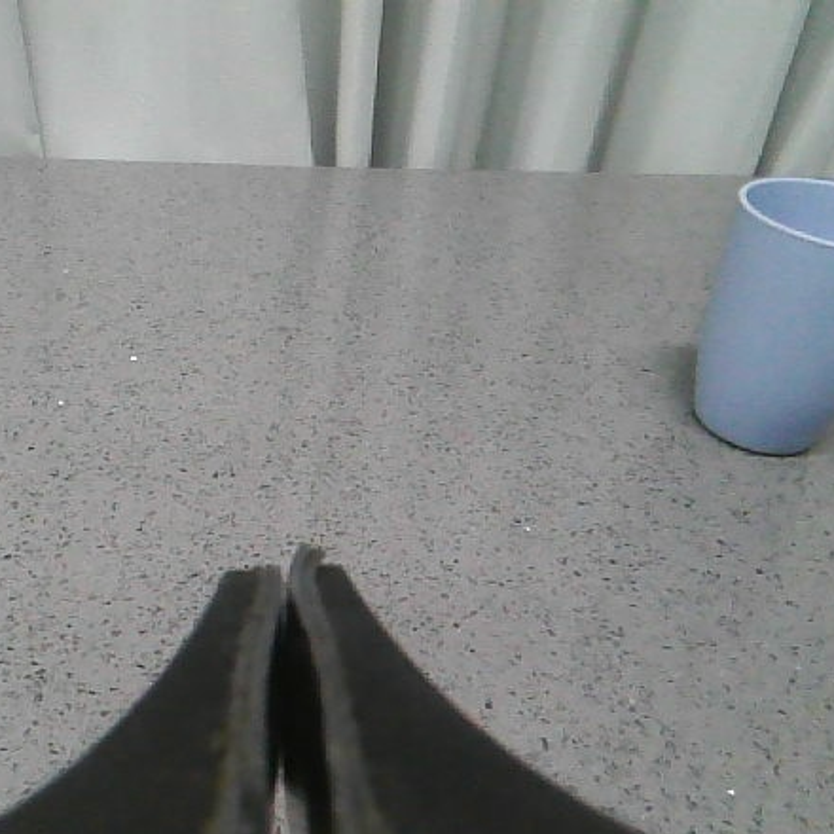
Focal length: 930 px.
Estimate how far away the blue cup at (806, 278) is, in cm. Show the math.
Physical size ≈ 12.1 cm
Edges: (768, 452), (829, 180)
Size in pixels = √((829 - 768)² + (452 - 180)²) = 279 px
Distance = focal length × physical size / size in pixels = 930 × 12.1 / 279 = 40.3 cm
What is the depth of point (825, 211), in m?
0.411
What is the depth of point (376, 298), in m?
0.527
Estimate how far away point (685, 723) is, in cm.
29.6
